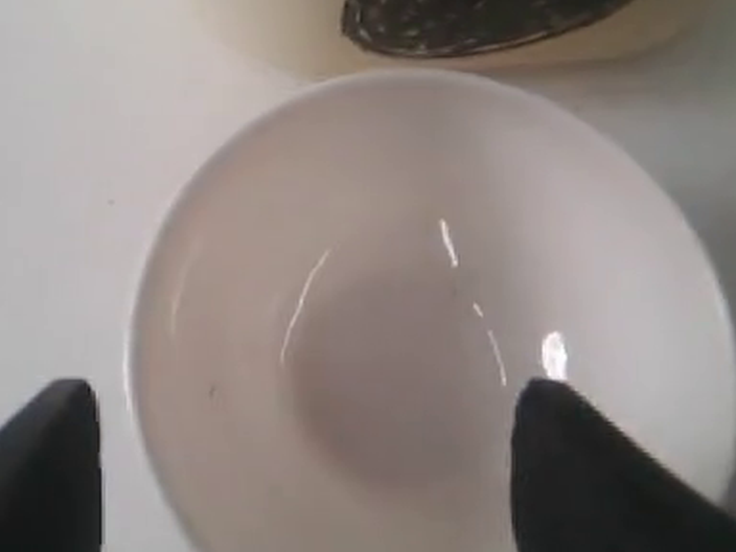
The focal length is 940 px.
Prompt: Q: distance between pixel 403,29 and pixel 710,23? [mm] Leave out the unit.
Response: 108

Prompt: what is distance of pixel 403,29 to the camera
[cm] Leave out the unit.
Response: 21.5

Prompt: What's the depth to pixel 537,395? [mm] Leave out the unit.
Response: 115

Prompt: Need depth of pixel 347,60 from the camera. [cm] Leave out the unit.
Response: 23.2

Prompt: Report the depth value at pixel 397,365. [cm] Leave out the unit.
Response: 23.6

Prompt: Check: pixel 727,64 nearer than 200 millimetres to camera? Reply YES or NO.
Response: NO

